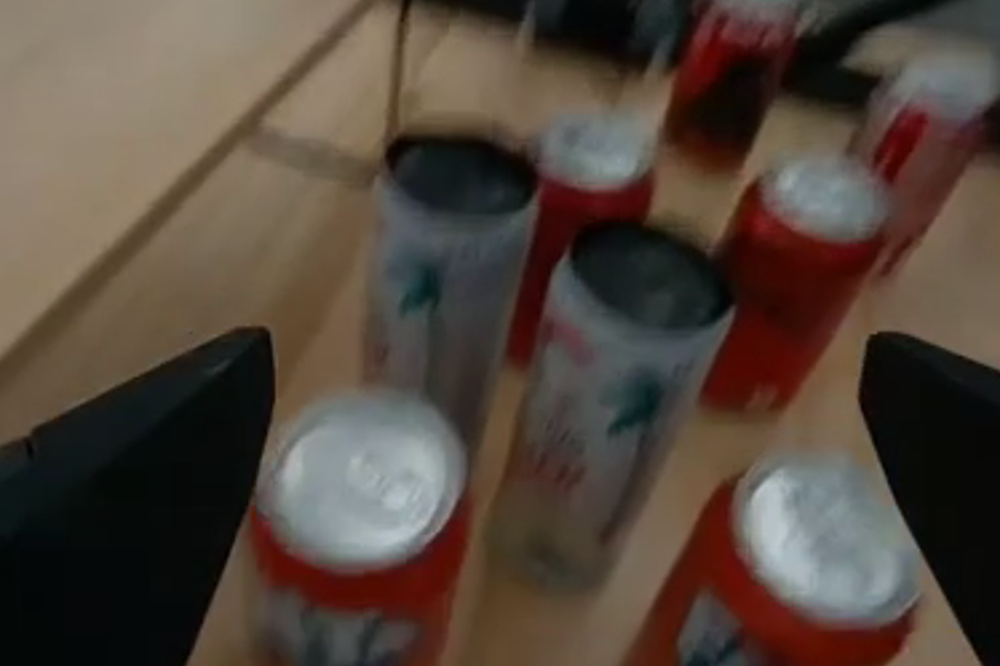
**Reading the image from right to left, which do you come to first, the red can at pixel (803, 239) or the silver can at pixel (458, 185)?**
the red can

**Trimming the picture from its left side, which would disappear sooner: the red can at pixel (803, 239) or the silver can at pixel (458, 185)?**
the silver can

